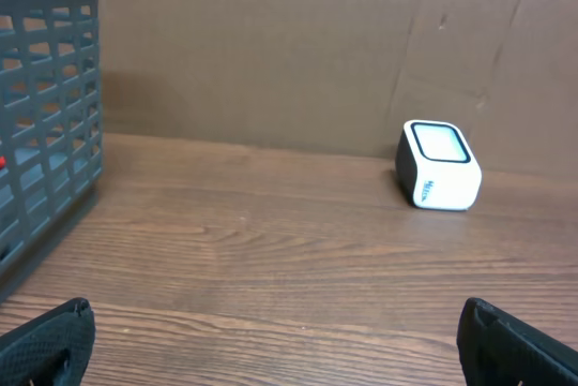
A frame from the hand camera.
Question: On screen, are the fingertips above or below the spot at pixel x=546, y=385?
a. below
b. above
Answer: b

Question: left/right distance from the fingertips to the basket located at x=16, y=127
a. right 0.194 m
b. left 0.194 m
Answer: b

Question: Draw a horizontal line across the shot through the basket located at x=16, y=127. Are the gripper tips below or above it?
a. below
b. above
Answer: a

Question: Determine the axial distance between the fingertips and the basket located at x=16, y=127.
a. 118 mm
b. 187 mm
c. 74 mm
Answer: b

